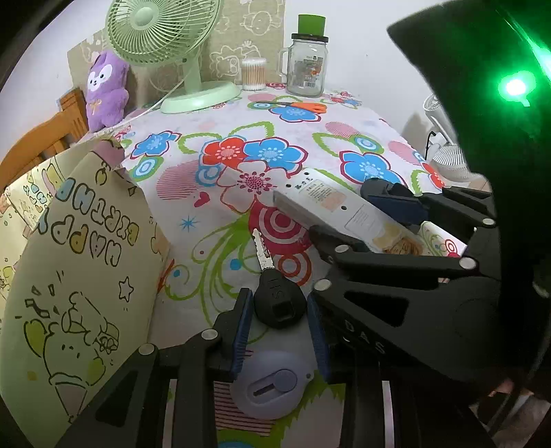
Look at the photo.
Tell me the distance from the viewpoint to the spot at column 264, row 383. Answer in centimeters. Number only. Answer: 9.6
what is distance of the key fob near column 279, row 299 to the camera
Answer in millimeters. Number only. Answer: 122
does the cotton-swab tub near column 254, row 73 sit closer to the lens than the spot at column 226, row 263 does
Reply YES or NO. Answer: NO
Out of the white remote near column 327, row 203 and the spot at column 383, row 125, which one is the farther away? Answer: spot at column 383, row 125
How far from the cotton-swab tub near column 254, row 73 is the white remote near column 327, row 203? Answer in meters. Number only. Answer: 0.407
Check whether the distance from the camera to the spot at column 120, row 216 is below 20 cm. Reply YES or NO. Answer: YES
